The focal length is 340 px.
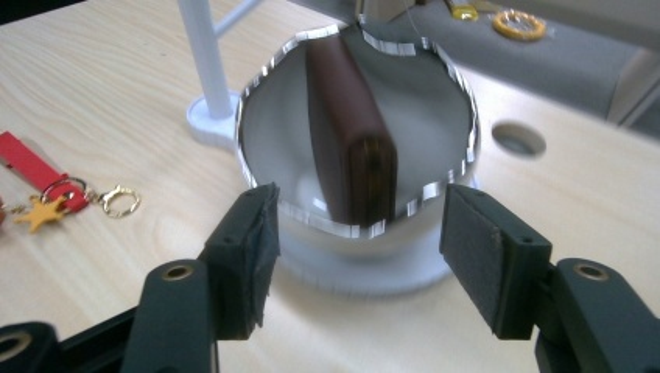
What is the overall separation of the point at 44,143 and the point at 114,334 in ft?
0.973

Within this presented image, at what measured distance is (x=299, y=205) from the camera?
21.7 centimetres

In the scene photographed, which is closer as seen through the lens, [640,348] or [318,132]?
[640,348]

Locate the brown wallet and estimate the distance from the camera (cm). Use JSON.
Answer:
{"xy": [347, 132], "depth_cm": 15.0}

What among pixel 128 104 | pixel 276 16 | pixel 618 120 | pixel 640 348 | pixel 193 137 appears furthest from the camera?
pixel 618 120

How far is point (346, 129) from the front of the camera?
151mm

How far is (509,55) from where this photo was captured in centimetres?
167.1

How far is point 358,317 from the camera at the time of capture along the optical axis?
0.653 ft

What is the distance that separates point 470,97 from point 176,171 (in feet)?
0.704

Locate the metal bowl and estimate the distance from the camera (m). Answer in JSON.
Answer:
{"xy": [273, 132], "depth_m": 0.201}

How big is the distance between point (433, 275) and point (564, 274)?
14.5 cm

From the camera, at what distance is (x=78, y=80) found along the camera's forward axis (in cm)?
33.2

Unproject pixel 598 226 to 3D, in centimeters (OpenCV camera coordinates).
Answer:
(20.4, 3.0, 25.4)

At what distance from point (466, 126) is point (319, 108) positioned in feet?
0.248

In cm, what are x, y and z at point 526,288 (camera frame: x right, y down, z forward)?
(4.1, 2.1, 7.0)

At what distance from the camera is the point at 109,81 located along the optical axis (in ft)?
1.095

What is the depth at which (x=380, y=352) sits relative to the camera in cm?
18.8

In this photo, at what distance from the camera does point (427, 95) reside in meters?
0.189

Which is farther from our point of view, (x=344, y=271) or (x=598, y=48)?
(x=598, y=48)
